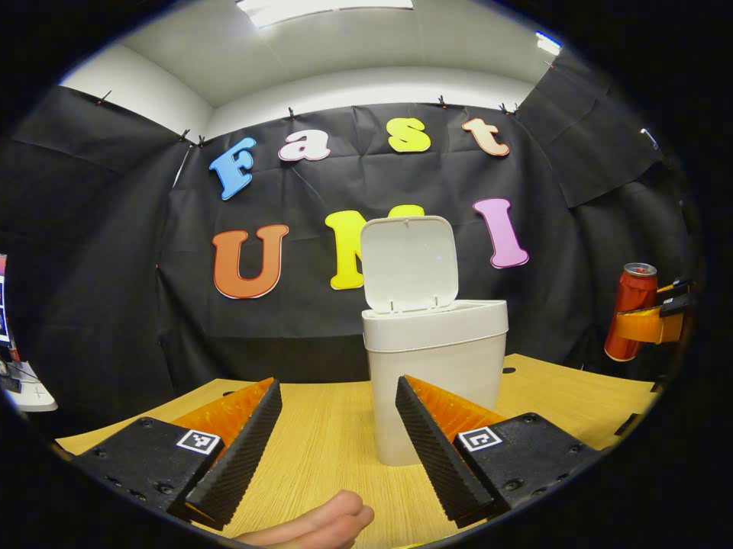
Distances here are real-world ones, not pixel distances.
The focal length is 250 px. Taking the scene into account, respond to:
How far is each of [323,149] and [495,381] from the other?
1.02m

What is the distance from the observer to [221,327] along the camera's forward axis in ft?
2.25

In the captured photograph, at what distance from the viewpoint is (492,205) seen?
80.0cm

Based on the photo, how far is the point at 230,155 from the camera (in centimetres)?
82.8

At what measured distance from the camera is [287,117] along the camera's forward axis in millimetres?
905

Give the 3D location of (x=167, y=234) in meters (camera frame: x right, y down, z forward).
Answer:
(-0.756, -0.186, 0.696)

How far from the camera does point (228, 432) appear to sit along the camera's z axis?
0.07m

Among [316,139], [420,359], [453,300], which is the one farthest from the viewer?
[316,139]

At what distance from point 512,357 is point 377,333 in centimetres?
71.7

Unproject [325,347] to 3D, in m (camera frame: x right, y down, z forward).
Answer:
(-0.121, 0.251, 0.702)

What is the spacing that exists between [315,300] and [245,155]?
30.15 inches

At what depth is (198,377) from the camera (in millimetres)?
649

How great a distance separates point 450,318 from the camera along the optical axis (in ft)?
0.81

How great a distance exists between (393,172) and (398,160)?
0.258ft

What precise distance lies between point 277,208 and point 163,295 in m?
0.57

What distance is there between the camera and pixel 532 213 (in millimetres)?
783

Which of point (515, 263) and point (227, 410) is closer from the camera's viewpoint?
point (227, 410)

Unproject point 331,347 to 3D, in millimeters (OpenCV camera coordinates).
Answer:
(-102, 251, 703)

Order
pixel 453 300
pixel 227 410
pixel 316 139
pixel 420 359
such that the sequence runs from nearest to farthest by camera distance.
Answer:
pixel 227 410, pixel 420 359, pixel 453 300, pixel 316 139

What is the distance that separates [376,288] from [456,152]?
844mm

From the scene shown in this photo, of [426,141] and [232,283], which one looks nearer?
[232,283]

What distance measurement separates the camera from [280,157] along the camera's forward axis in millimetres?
851
